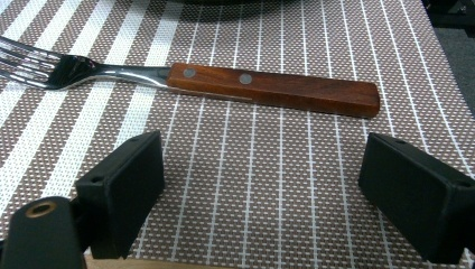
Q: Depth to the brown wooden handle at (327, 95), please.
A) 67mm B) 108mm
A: B)
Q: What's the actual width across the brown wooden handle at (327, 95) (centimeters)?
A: 1.4cm
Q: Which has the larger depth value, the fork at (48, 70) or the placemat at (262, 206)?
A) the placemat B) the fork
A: B)
